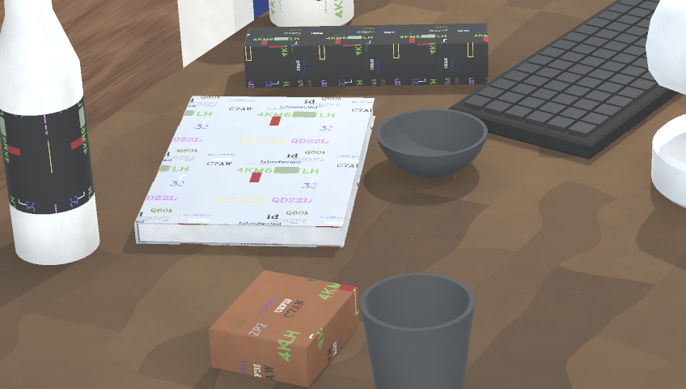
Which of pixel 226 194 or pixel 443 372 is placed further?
pixel 226 194

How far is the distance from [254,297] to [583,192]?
0.30 metres

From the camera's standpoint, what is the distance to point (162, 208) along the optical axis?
1.38 metres

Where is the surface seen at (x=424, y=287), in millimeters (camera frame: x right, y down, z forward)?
(49, 55, 1155)

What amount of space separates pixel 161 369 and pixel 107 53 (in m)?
0.98

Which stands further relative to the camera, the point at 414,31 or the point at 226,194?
the point at 414,31

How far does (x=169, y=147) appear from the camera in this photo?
4.835ft

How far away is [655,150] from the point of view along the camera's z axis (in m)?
1.40

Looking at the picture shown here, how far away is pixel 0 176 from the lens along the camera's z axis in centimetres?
202.1

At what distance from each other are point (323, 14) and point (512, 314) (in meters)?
0.51

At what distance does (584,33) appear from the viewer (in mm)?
1641

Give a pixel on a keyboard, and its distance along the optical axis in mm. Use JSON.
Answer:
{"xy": [577, 86], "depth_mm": 1544}

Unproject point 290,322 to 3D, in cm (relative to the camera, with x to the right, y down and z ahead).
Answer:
(-3.3, 8.0, 121.0)

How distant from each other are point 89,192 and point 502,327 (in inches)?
12.18

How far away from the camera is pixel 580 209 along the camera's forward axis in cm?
139.2

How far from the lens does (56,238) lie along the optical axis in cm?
134.2

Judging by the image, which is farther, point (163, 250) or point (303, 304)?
point (163, 250)

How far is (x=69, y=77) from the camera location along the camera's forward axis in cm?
130.2
